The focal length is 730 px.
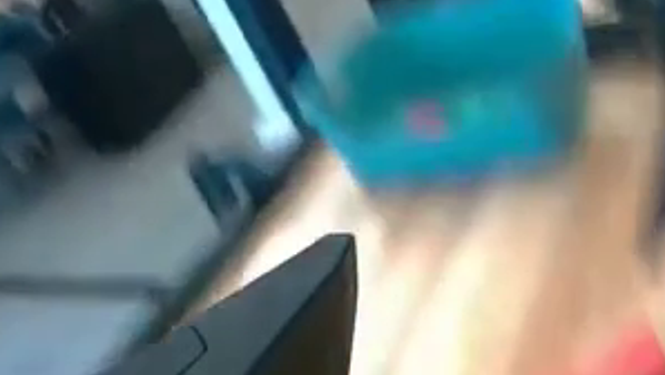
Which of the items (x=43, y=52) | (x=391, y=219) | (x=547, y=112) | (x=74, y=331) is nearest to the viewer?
(x=547, y=112)

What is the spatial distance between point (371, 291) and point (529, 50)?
23.8cm

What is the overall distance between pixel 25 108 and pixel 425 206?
11.942 ft

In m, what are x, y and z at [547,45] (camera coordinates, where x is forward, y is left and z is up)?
(0.544, -0.168, 0.111)

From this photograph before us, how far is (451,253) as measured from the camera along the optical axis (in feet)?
1.47

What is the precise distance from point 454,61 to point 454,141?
0.410 feet

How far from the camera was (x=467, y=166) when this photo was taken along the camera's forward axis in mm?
506

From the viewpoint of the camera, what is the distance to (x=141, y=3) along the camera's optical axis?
141.01 inches

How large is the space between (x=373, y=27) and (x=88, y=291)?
230.2cm

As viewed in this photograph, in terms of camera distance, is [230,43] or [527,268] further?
[230,43]

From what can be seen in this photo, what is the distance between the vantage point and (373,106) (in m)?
0.61

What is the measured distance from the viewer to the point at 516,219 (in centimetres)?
44.5

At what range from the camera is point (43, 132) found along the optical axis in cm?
388.1

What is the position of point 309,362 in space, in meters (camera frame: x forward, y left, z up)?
(0.084, 0.002, -0.019)

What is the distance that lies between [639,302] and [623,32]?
0.27 m

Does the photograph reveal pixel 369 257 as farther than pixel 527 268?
Yes

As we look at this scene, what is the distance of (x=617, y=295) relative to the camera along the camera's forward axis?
1.174 ft

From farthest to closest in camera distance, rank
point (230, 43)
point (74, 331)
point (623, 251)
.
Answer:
point (230, 43), point (74, 331), point (623, 251)

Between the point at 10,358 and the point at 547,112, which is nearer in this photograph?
the point at 547,112

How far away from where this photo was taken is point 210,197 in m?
0.66

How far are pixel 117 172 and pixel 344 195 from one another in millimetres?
3102

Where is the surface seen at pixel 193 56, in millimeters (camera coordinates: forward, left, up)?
(3805, 685, 665)

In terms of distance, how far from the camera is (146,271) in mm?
2614
